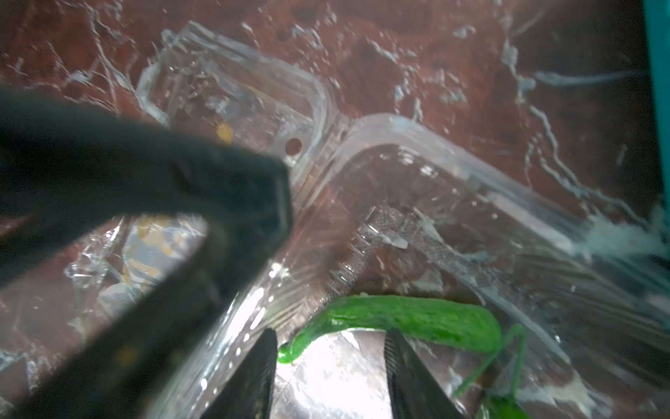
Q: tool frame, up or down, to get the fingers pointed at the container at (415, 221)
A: Up
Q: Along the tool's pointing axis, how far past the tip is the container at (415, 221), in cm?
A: About 4.0 cm
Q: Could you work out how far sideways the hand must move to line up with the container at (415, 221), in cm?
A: Right: 4.2 cm
